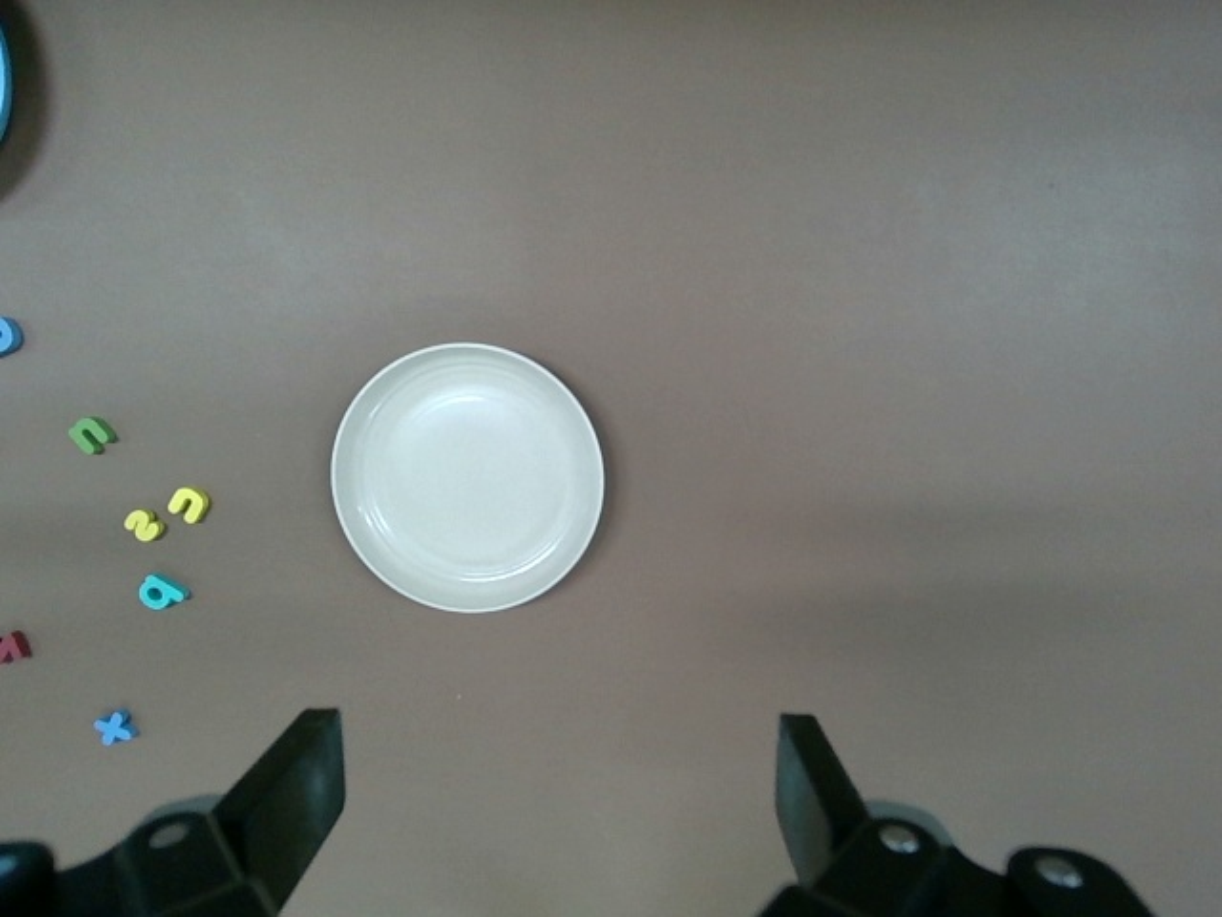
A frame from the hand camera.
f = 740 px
The plate at <464, 459> — how wide is it in reality, in centimetres?
Answer:
20
The plate at <464, 459> — depth, in centimetres?
Answer:
55
